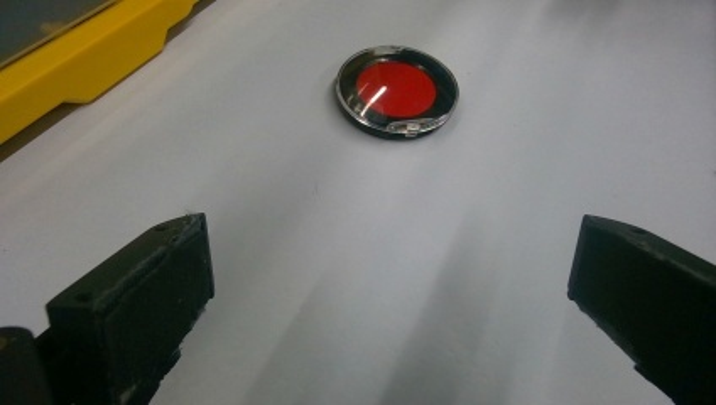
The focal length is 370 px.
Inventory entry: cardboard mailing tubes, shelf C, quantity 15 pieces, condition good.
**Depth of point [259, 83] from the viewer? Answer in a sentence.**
Seen from the camera, point [259, 83] lies at a depth of 19.9 centimetres.

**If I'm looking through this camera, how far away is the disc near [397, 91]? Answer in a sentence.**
The image puts the disc near [397, 91] at a depth of 18.9 centimetres.

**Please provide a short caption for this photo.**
Round case between open gripper fingers

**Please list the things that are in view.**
Round case with red centre, two dark gripper fingers, yellow-edged object, pale surface

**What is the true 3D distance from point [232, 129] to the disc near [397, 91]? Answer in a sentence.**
The segment joining point [232, 129] and the disc near [397, 91] has a length of 8.6 centimetres.

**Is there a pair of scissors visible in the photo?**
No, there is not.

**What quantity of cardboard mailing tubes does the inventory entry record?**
15 pieces

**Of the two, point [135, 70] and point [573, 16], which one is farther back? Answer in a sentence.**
Seen from the camera, of point [135, 70] and point [573, 16] the further one is point [573, 16].

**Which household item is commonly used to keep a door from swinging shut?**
A doorstop

